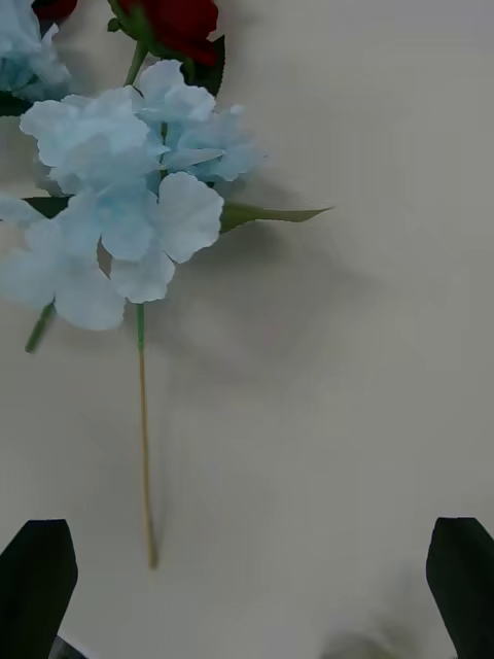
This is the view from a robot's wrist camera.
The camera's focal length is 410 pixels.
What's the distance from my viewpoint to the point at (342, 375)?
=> 24.3 cm.
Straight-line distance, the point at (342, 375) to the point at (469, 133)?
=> 15.3 cm.
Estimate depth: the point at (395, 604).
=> 22.8 cm.
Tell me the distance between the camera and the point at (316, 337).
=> 25.0 cm.
